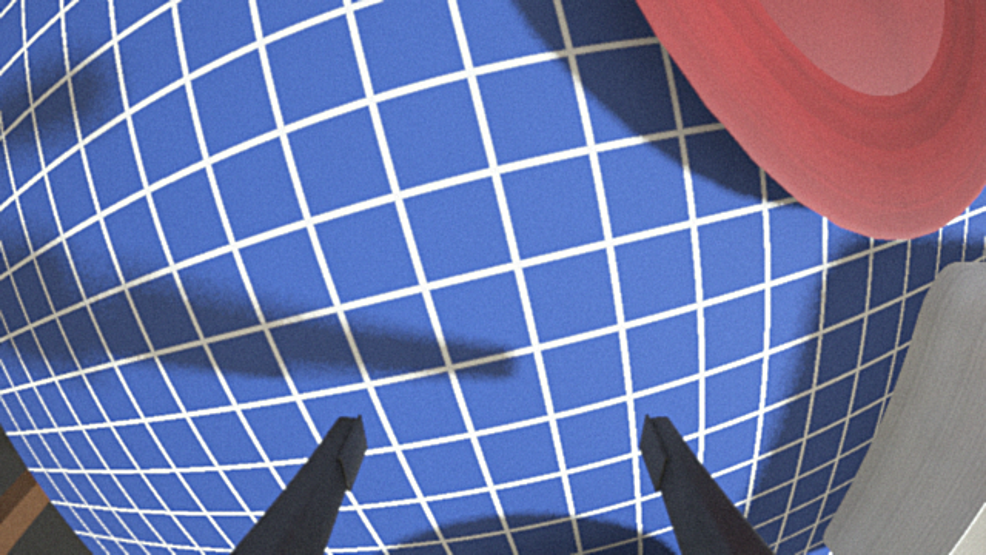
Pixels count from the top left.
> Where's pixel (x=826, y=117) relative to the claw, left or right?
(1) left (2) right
2
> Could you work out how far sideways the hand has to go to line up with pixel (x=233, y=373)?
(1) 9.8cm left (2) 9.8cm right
1
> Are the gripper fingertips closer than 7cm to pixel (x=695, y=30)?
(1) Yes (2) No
2
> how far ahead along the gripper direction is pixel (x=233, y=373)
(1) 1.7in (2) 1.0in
2
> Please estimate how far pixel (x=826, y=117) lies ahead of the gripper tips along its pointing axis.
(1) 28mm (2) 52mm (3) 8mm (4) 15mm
1
